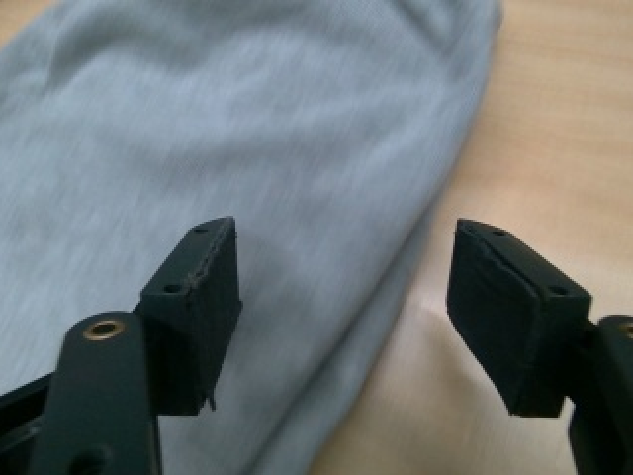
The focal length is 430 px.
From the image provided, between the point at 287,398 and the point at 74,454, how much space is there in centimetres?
4.9

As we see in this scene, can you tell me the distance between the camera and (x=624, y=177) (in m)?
0.14

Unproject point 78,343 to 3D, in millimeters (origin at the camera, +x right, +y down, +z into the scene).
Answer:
(-35, 16, 63)

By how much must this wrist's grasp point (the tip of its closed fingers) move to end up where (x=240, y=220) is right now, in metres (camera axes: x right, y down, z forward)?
(-0.027, -0.011, 0.002)

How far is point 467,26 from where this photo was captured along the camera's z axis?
0.16m

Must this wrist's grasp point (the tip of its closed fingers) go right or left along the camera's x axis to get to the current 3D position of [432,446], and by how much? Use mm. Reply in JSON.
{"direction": "right", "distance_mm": 21}

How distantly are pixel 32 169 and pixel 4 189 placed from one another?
0.01 metres

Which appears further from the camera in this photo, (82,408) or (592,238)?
(592,238)

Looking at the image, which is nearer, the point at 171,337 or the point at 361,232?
the point at 171,337

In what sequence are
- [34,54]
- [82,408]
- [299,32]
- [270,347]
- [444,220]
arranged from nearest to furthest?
[82,408]
[270,347]
[444,220]
[299,32]
[34,54]

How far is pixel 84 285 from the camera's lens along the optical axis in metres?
0.11

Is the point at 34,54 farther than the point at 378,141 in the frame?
Yes

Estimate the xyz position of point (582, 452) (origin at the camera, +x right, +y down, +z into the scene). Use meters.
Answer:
(0.041, 0.033, 0.067)

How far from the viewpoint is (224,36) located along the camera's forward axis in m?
0.16

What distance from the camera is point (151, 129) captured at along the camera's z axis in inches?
5.50

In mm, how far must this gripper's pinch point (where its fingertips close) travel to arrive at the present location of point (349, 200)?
16

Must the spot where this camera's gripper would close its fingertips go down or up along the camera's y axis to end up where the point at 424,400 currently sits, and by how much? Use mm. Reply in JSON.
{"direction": "down", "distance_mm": 35}

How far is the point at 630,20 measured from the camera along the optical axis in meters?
0.17

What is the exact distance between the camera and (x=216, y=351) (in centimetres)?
8.1

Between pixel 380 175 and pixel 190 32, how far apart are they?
0.10 meters

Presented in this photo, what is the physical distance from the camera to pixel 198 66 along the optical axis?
0.16 meters

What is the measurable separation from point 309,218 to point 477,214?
56mm

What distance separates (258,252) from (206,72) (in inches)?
3.44

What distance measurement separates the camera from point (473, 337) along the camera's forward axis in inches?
3.48

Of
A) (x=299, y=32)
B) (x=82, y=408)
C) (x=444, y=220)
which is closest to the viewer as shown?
(x=82, y=408)

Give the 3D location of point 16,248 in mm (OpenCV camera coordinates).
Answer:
(-88, 3, 124)

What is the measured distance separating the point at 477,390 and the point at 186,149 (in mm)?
106
